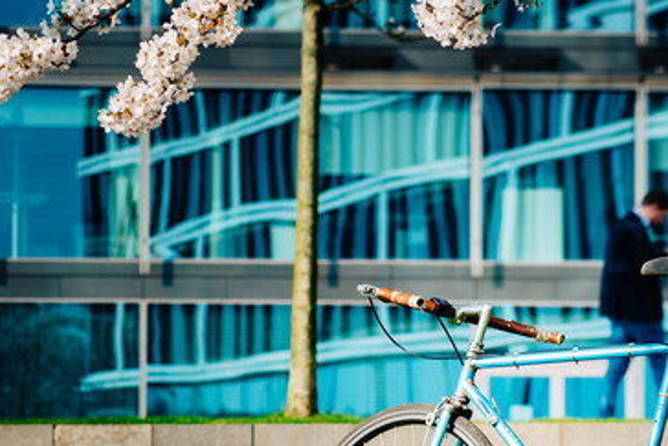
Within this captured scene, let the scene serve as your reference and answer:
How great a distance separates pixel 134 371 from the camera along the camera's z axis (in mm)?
21068

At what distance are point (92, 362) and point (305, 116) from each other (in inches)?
254

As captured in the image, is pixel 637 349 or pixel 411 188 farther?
pixel 411 188

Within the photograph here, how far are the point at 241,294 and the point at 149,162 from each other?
81.1 inches

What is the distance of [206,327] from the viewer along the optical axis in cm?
2125

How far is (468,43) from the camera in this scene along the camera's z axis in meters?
6.91

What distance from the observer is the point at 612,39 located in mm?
22338

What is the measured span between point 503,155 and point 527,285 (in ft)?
5.69

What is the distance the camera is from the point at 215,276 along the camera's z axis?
21.4m

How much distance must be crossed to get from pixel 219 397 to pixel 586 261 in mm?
4991

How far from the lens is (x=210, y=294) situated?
2132 centimetres

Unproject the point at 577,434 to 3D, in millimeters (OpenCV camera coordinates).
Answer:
(1880, 1639, 13292)

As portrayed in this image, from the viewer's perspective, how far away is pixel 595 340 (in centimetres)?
2155

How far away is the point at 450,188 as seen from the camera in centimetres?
2209

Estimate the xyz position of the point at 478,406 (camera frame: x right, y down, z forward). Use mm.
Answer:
(468, 599, 5565)

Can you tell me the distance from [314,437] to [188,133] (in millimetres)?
8664

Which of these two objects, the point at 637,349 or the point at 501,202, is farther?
the point at 501,202

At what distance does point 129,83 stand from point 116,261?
578 inches

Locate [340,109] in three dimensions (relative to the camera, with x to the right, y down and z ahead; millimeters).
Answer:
(75, -1461, 22095)

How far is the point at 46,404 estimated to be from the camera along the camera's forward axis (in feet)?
68.7

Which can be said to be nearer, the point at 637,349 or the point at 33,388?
the point at 637,349
